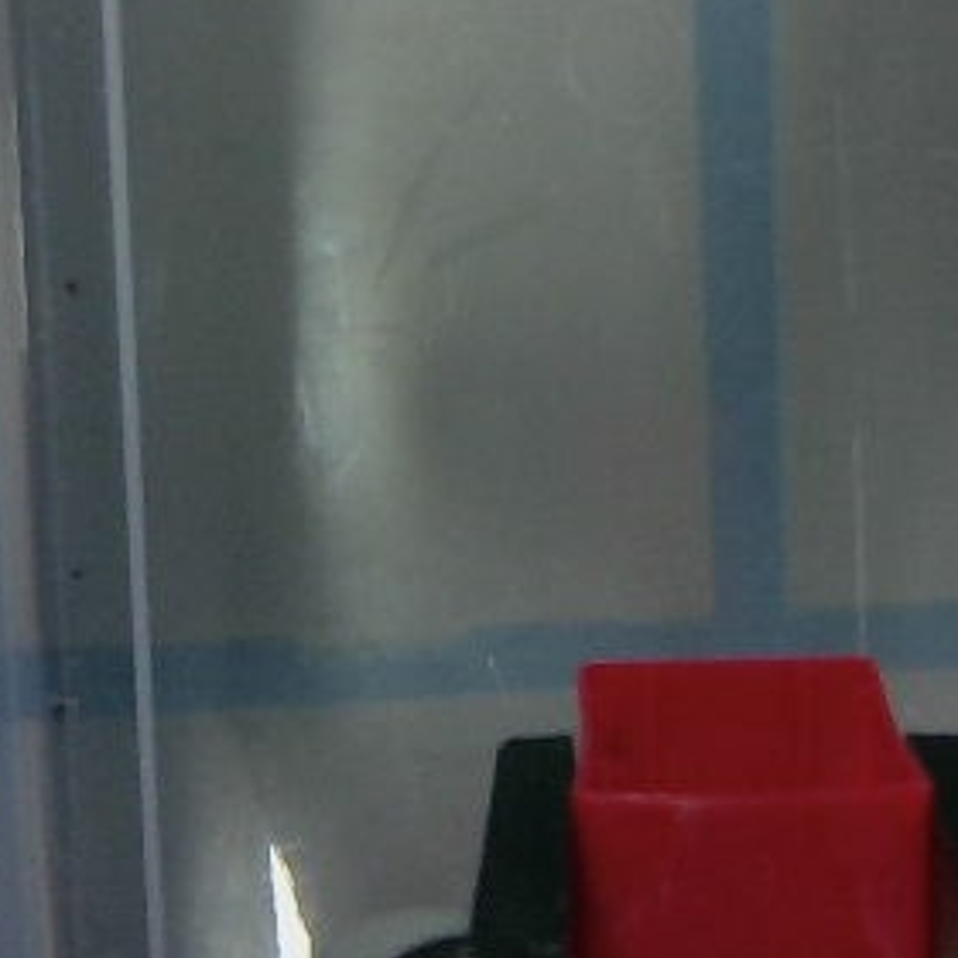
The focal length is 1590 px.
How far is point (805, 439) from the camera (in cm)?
21.6
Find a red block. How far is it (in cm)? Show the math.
Pixel: (754, 795)
Opposite edges: (579, 867), (928, 867)
Size in pixels = 928 − 579 = 349 px
Real size ≈ 2.9 cm
Distance = focal length × real size / size in pixels = 1590 × 2.9 / 349 = 13.2 cm
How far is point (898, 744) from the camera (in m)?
0.141
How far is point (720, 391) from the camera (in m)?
0.214
